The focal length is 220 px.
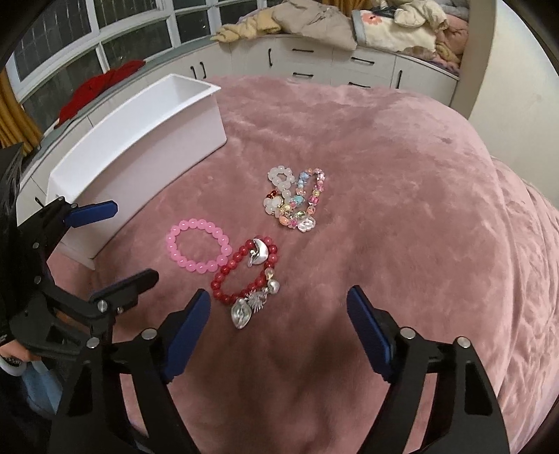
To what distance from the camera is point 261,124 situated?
314mm

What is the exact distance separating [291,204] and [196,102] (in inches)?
6.86

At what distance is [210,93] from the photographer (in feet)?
0.693

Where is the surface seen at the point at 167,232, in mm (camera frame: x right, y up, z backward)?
(-135, -2, -234)

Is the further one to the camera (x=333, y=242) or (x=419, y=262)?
(x=333, y=242)

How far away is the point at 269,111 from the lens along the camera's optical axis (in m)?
0.326

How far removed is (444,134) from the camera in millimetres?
212

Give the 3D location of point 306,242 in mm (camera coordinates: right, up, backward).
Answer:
(28, -12, -218)

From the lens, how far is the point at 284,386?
14.4cm

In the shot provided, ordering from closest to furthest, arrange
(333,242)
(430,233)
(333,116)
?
1. (430,233)
2. (333,242)
3. (333,116)

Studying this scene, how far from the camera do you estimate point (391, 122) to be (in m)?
0.254

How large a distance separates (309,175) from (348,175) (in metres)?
0.050

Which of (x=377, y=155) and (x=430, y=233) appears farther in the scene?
(x=377, y=155)

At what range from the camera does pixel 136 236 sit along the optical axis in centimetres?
23.2

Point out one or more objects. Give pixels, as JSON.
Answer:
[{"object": "red bead bracelet", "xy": [245, 272]}]

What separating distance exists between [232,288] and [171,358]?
146mm

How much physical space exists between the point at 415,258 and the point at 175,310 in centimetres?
23.4

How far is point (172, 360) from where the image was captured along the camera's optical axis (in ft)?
0.204
